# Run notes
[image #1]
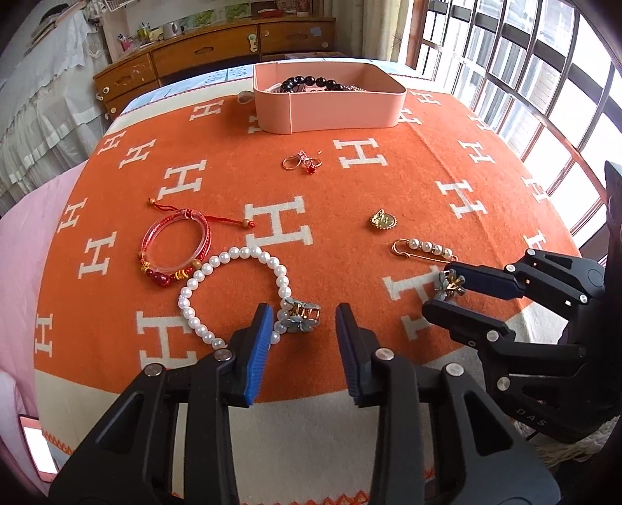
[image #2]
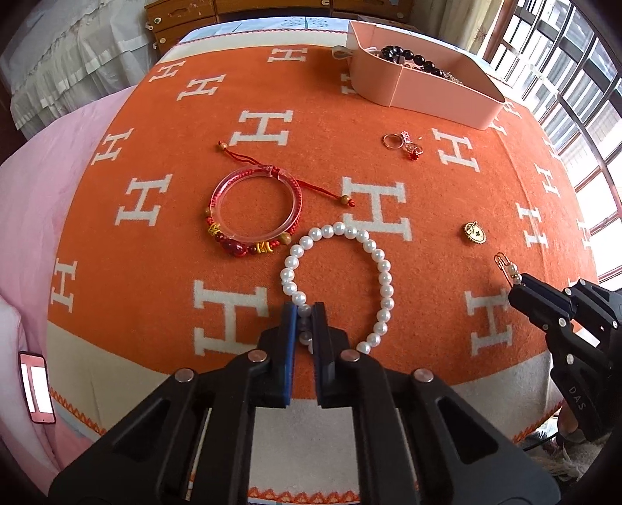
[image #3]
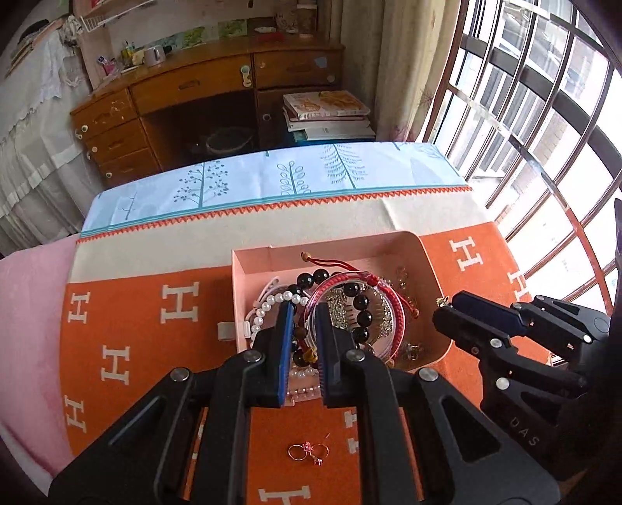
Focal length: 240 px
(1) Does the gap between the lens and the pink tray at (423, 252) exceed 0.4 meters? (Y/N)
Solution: N.
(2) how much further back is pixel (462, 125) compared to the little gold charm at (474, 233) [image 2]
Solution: Approximately 0.049 meters.
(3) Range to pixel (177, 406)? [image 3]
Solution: Approximately 0.050 meters.
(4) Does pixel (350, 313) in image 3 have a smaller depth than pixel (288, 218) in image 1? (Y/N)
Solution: N.
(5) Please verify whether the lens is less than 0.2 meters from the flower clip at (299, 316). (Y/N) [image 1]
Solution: Y.
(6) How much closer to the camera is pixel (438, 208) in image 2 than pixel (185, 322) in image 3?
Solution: 0.058 meters.
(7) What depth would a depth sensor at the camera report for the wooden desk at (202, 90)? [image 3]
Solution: Approximately 0.702 meters.
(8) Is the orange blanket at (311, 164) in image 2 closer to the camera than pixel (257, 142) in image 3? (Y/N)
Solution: Y.
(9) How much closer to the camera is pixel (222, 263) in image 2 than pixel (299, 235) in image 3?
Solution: 0.131 meters.
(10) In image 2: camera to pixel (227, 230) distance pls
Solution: Approximately 0.135 meters.
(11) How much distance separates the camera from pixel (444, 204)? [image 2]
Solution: Approximately 0.152 meters.
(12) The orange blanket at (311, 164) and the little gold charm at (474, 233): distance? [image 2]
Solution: Approximately 0.129 meters.
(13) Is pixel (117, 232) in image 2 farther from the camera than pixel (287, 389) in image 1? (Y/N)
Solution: Y.
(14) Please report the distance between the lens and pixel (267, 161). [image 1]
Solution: Approximately 0.208 meters.
